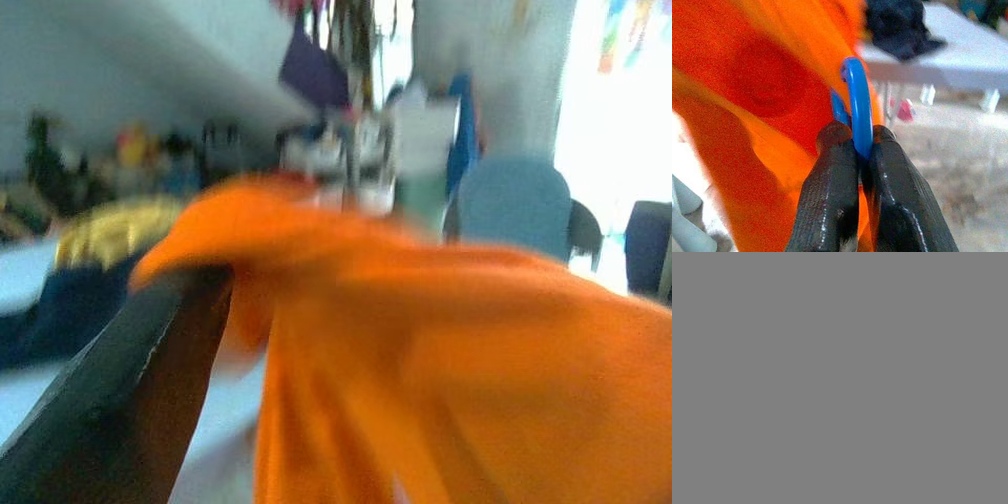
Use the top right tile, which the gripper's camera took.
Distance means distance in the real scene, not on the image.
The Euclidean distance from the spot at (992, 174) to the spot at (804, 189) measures 51 inches.
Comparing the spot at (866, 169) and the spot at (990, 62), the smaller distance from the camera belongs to the spot at (866, 169).
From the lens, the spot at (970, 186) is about 40 inches away.
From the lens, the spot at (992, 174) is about 42 inches away.
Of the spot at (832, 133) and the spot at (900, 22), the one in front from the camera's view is the spot at (832, 133).
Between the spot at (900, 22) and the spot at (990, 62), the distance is 7 inches.
